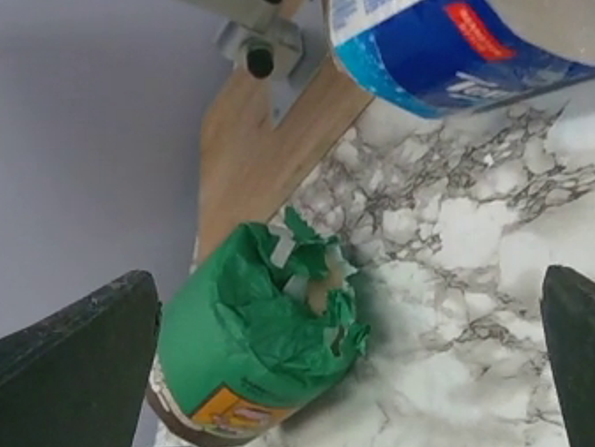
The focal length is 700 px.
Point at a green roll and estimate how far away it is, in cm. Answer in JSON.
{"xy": [258, 333], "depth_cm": 39.6}
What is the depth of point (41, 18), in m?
0.748
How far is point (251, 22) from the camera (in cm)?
55.9
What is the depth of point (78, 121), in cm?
75.9
